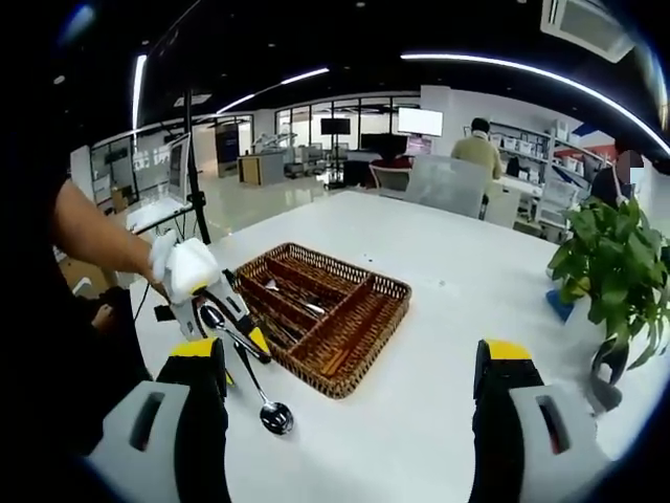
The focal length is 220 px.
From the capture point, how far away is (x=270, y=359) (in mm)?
316

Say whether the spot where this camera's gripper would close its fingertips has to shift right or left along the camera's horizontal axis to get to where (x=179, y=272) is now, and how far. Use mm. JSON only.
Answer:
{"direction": "left", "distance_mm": 188}

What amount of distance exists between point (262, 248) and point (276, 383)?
0.46m

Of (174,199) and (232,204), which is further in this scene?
(232,204)

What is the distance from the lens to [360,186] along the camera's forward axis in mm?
4567

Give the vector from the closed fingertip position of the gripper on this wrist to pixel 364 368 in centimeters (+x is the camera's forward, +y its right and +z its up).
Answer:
(16.2, 1.6, -12.7)

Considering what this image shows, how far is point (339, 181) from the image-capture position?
4.79 m

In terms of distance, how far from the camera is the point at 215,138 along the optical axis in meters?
5.19

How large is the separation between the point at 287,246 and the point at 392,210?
0.64 meters

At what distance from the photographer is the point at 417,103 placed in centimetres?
469.3

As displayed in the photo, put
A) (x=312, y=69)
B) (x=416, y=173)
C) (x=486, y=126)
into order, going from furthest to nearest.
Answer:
(x=312, y=69)
(x=486, y=126)
(x=416, y=173)

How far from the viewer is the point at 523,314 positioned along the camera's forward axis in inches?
15.45

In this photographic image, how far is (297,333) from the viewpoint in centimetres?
36.7

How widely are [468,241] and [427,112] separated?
8.783ft

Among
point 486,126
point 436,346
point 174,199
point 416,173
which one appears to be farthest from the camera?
point 486,126

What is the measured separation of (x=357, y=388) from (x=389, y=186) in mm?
1990

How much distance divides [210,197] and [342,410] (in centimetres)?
531.1

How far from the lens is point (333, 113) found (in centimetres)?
549.8

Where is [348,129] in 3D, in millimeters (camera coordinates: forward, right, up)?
(4107, 37, 2379)

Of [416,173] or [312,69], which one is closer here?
[416,173]

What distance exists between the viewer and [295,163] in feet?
17.87

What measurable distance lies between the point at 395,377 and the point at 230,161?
7.04 metres

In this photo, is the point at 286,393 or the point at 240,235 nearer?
the point at 286,393

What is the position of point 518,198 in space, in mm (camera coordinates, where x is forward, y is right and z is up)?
(2100, 2156, 582)

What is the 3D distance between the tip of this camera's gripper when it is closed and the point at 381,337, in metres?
0.22

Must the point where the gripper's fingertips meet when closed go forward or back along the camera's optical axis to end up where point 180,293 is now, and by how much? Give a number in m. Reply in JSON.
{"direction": "forward", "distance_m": 0.055}

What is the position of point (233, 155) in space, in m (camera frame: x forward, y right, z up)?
(5.700, -3.414, 2.720)
